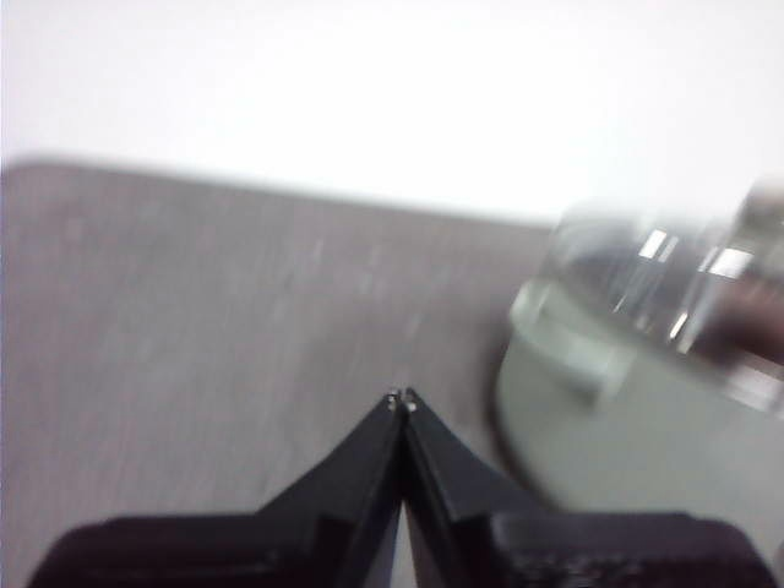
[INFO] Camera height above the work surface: 0.254 metres
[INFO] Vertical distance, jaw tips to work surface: 0.172 metres
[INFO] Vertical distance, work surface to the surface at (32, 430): 0.000 metres
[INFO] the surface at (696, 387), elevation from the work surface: 0.129 metres
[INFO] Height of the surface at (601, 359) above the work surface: 0.121 metres
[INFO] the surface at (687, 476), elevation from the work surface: 0.086 metres
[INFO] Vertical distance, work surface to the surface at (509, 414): 0.038 metres
